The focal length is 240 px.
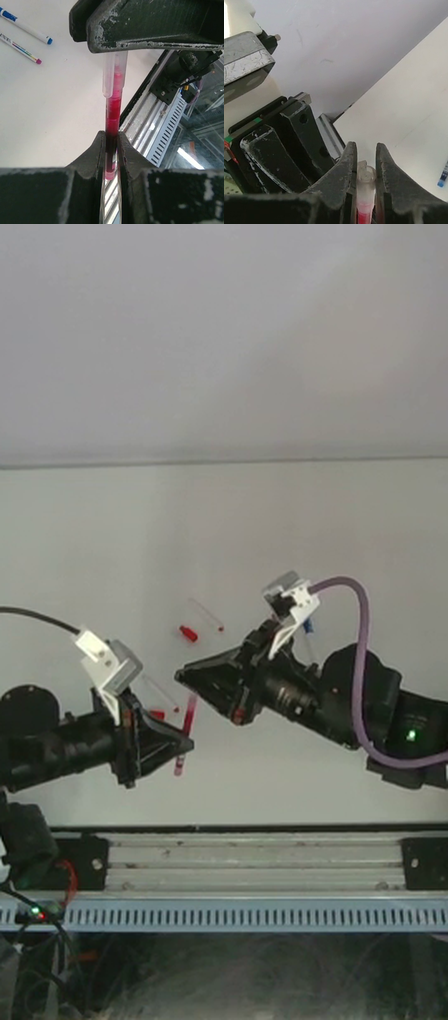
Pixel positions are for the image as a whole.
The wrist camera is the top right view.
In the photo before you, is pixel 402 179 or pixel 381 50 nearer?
pixel 402 179

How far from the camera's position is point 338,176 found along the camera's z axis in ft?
0.304

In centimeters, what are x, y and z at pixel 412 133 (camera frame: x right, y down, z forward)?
(16.2, 4.5, 50.3)

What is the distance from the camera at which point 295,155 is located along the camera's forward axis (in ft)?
0.657

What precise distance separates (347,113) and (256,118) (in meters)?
0.509

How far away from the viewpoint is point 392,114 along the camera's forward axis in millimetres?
572

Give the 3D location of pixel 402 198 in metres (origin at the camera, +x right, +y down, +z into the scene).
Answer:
(0.019, 0.025, 0.068)

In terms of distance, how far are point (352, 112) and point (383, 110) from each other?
103 mm

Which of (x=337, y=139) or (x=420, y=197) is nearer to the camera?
(x=420, y=197)

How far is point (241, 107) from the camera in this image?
0.182 metres

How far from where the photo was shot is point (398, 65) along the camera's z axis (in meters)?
0.665

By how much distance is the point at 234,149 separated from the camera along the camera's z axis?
0.172 meters

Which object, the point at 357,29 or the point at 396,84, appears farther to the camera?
the point at 357,29

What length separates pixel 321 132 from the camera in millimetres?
719

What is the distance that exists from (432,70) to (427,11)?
24.2 centimetres

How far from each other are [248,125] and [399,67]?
54.5 centimetres

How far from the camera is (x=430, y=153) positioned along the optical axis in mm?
447
